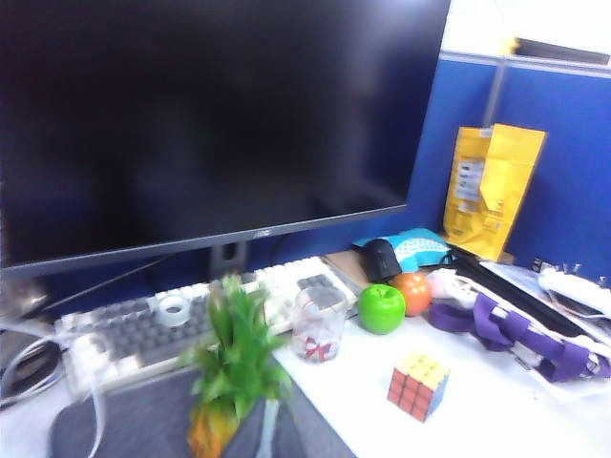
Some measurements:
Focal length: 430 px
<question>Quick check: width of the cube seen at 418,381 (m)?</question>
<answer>The cube seen at 418,381 measures 0.075 meters across.</answer>
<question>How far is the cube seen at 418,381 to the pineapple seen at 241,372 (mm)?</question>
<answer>In the real scene, the cube seen at 418,381 and the pineapple seen at 241,372 are separated by 280 millimeters, point to point.</answer>
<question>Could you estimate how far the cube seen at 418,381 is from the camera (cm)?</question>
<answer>Along the camera's viewing axis, the cube seen at 418,381 is 55.2 centimeters out.</answer>
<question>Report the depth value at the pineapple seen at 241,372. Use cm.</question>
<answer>The pineapple seen at 241,372 has a depth from the camera of 36.3 centimeters.</answer>
